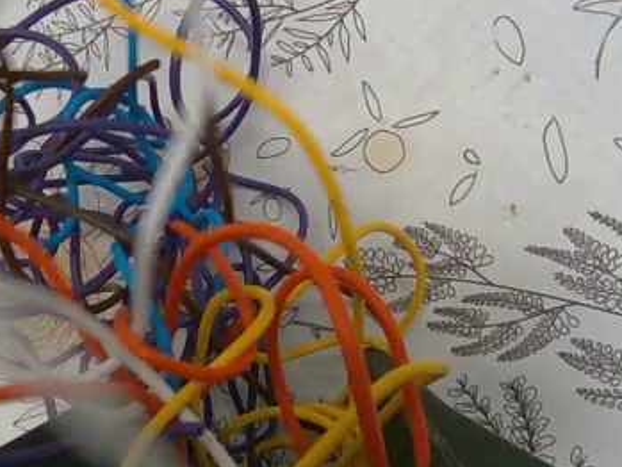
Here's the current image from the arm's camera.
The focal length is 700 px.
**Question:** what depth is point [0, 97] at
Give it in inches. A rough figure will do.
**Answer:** Looks like 7 in.

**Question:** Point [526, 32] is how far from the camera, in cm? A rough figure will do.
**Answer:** Point [526, 32] sits about 15 cm away.

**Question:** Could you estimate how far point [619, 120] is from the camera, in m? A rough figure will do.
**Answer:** 0.14 m from the camera.

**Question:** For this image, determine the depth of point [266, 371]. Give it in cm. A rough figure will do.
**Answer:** About 16 cm.

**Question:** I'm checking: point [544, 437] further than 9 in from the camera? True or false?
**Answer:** False

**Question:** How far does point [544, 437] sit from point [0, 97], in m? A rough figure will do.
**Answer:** Looks like 0.16 m.

